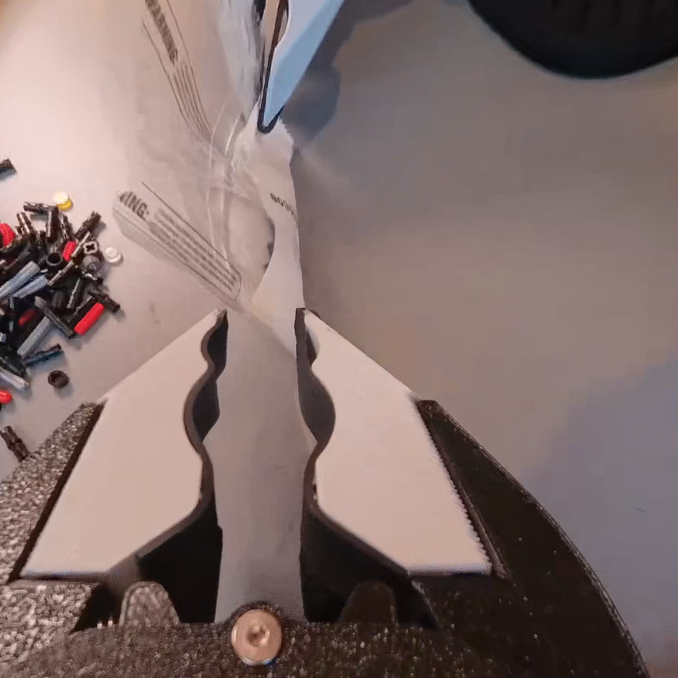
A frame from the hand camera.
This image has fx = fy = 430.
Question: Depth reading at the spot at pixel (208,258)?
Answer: The spot at pixel (208,258) is at a depth of 14.0 cm.

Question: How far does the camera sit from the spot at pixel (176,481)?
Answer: In camera coordinates, the spot at pixel (176,481) has a depth of 7.2 cm.

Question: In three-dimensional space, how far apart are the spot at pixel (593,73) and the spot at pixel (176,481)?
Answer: The spot at pixel (593,73) and the spot at pixel (176,481) are 31.2 cm apart.

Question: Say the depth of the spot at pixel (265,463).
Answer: The distance between the camera and the spot at pixel (265,463) comes out to 16.8 cm.

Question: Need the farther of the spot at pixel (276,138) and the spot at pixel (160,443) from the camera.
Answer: Between the spot at pixel (276,138) and the spot at pixel (160,443), the greater distance from the camera belongs to the spot at pixel (276,138).

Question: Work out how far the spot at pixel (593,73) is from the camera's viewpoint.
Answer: The estimated depth of the spot at pixel (593,73) from the camera is 27.5 cm.

